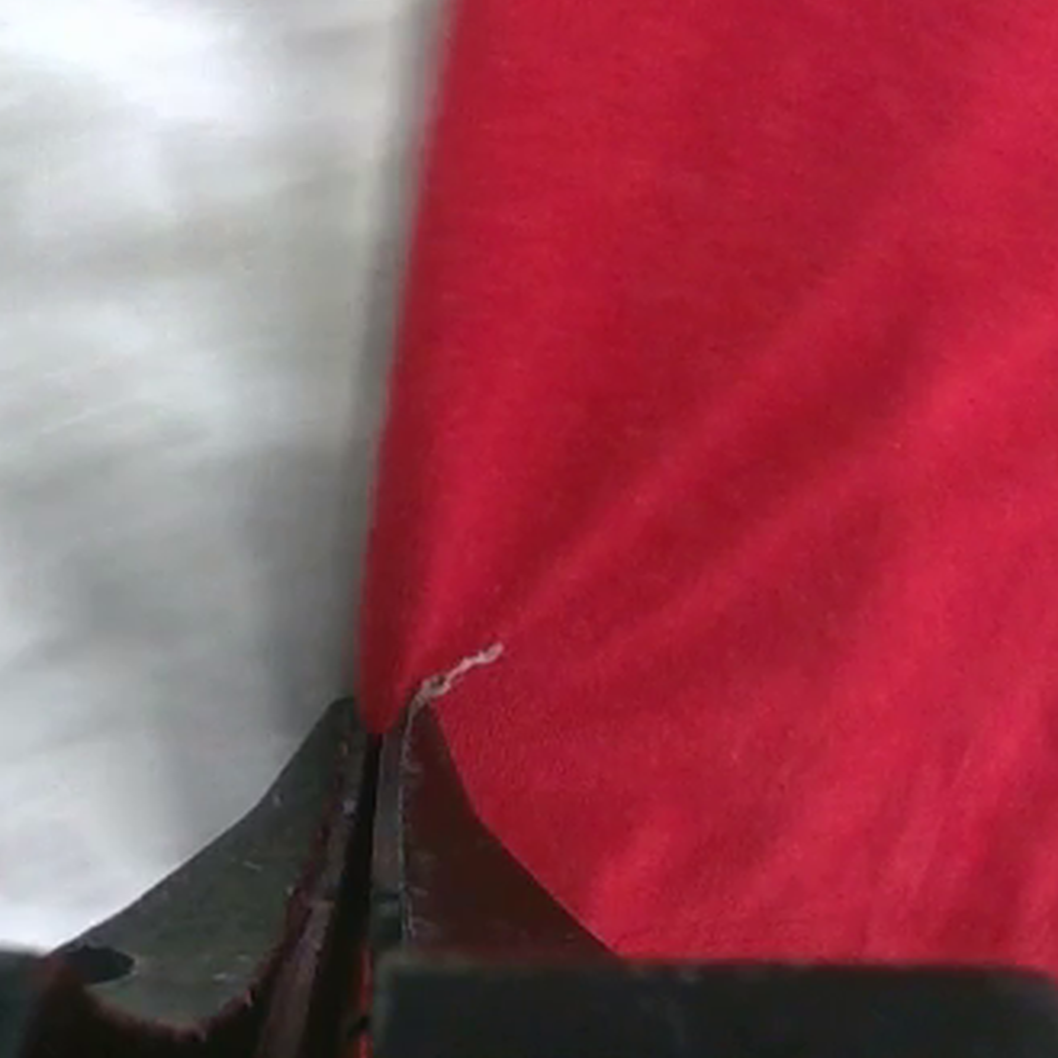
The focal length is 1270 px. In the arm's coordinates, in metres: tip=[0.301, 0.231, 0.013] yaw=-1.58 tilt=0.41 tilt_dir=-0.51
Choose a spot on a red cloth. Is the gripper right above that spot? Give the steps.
Red cloth: at (908, 432)
Spot straight below the gripper: (376, 720)
Offset right in the image ≈ 0.062 m
Offset up in the image ≈ 0.033 m
Image right, in the arm's axes = (cos(yaw), sin(yaw)) = (cos(-1.58), sin(-1.58)) = (-0.009, -1.000)
Image up, in the arm's axes = (-sin(yaw), cos(yaw)) = (1.000, -0.009)
Move = offset right × image right + offset up × image up = 0.062 × (-0.009, -1.000) + 0.033 × (1.000, -0.009) = (0.032, -0.062) m
New position = tip + move = (0.301, 0.231) + (0.032, -0.062) = (0.333, 0.169) m
Distance to move = √(0.032² + (-0.062)²) = 0.070 m
Lined up (within 0.02 m)? 0.070 ≥ 0.02, so no
